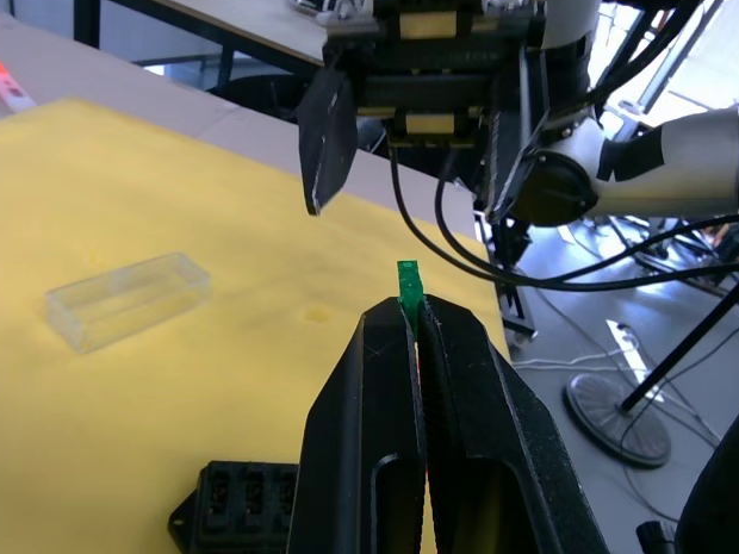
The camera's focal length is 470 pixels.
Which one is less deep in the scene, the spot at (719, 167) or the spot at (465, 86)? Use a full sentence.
Measured from the camera, the closer of the spot at (719, 167) and the spot at (465, 86) is the spot at (465, 86).
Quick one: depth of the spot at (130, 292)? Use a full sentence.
The spot at (130, 292) lies at roughly 308 millimetres from the camera.
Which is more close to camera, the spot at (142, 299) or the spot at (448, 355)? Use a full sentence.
Between the spot at (142, 299) and the spot at (448, 355), the one that comes first in depth is the spot at (448, 355).
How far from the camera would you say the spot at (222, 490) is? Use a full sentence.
In this image, the depth of the spot at (222, 490) is roughly 202 millimetres.
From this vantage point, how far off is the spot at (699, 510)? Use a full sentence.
The spot at (699, 510) appears at a camera distance of 267 millimetres.
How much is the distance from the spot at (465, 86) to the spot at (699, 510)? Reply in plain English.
Straight-line distance, the spot at (465, 86) to the spot at (699, 510): 274 millimetres.
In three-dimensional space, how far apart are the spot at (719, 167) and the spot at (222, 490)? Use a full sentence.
In the real scene, the spot at (719, 167) and the spot at (222, 490) are separated by 333 millimetres, point to point.
